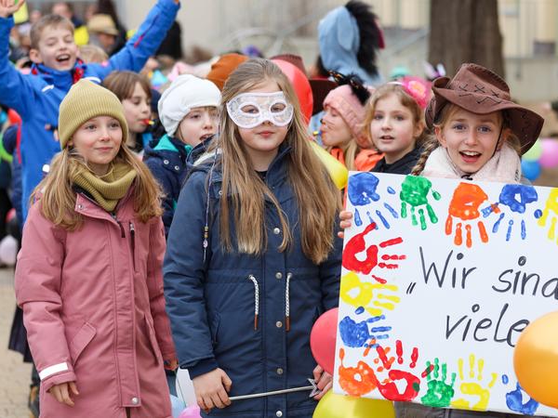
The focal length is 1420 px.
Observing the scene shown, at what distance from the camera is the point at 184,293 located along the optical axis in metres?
4.54

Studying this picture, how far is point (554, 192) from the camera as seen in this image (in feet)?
13.9

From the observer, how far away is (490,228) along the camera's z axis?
427cm

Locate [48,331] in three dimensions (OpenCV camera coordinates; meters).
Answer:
(-0.79, 0.42, 4.95)

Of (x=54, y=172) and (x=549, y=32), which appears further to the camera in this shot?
(x=549, y=32)

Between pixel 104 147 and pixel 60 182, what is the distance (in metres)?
0.23

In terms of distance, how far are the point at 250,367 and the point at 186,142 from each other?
196 cm

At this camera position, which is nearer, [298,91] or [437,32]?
[298,91]

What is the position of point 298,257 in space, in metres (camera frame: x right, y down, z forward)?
(0.07, 0.16, 4.63)

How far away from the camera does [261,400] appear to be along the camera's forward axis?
462 centimetres

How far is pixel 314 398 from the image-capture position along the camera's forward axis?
15.5ft

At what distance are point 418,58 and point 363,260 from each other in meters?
22.2

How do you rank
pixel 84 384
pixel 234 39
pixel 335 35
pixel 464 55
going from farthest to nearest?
pixel 234 39
pixel 464 55
pixel 335 35
pixel 84 384

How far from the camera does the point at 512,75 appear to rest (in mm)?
27458

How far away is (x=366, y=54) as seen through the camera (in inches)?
366

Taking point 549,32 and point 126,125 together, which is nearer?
point 126,125

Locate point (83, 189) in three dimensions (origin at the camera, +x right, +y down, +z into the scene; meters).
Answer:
(-0.70, -0.07, 5.14)

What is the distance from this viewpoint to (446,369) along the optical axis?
14.0ft

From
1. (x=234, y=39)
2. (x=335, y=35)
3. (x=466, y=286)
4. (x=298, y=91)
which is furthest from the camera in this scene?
(x=234, y=39)

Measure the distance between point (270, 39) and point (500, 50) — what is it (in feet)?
30.6

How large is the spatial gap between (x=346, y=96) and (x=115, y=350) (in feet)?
7.93

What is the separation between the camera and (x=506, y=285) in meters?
4.26

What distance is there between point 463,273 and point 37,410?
3550mm
